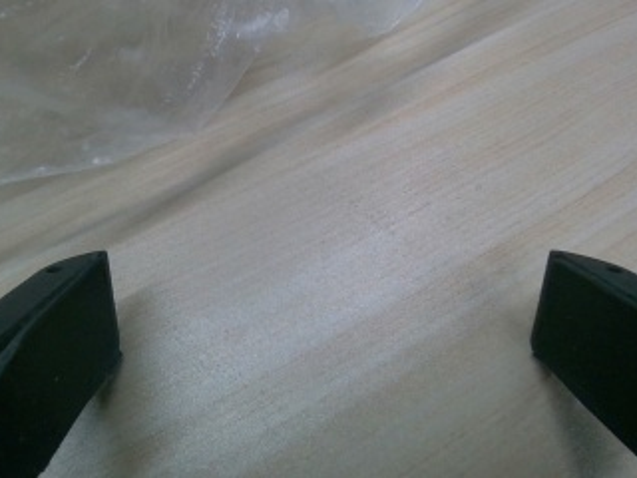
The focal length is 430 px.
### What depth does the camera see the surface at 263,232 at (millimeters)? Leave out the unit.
116

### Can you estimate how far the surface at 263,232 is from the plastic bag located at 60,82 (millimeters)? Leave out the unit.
85

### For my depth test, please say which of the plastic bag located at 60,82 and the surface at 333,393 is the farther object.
plastic bag located at 60,82

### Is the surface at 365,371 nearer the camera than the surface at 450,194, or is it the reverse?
surface at 365,371

